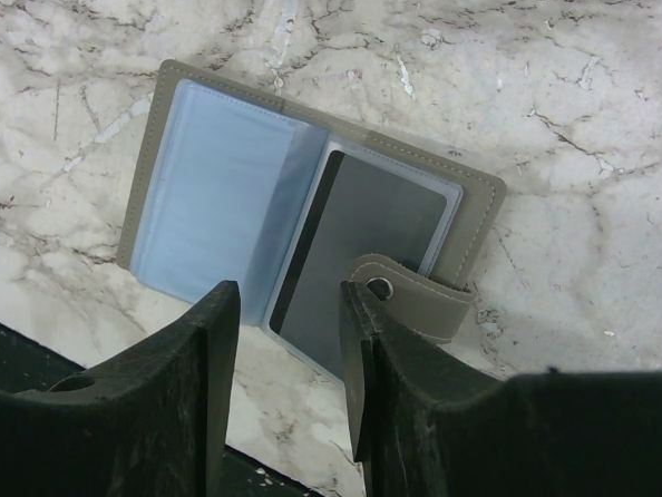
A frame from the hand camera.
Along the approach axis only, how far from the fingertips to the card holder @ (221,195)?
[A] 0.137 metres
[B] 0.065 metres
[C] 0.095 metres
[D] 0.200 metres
B
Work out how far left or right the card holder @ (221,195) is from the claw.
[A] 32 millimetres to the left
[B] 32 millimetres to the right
A
